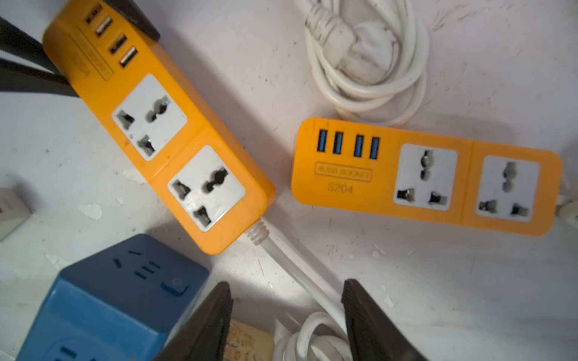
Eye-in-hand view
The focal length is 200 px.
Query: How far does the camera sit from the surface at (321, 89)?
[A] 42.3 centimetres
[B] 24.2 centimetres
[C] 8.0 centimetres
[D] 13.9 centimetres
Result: [D] 13.9 centimetres
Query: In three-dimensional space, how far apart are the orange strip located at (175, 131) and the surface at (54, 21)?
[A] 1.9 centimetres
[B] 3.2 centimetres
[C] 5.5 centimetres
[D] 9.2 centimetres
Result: [D] 9.2 centimetres
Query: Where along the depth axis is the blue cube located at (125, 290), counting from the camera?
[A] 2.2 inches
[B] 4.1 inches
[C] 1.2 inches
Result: [B] 4.1 inches
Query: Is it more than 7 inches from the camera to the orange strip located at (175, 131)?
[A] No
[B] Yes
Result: [A] No
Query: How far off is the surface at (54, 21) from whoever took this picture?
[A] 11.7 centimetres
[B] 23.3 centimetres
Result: [A] 11.7 centimetres
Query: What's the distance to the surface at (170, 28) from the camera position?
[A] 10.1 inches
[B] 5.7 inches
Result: [B] 5.7 inches
